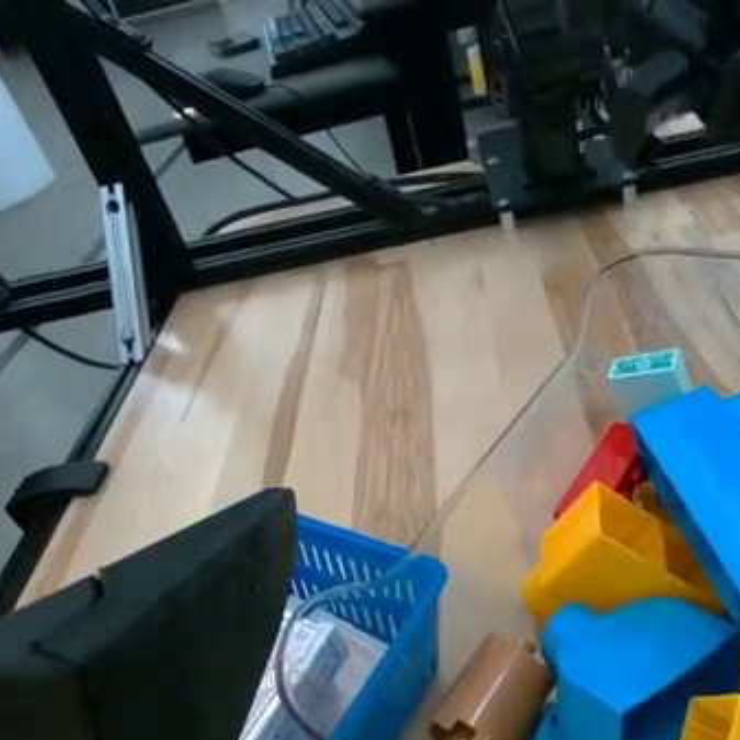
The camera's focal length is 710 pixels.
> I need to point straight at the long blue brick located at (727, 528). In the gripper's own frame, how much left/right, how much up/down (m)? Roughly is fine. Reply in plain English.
To line the gripper up with the long blue brick located at (727, 528) in its own frame, it should move 0.08 m to the right and 0.07 m down.
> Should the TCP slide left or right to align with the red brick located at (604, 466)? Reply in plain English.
To center on the red brick located at (604, 466), the arm must translate right.
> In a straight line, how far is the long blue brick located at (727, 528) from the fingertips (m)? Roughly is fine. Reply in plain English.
Distance from the claw tips to the long blue brick located at (727, 528) is estimated at 0.16 m.
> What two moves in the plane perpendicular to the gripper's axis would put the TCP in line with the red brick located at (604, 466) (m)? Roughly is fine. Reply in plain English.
Aligning the claw with the red brick located at (604, 466) in gripper coordinates takes 0.05 m to the right and 0.08 m down.
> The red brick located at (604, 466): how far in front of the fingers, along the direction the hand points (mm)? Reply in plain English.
Depth-wise, along the approach, the red brick located at (604, 466) lies in front of the fingers by 194 mm.
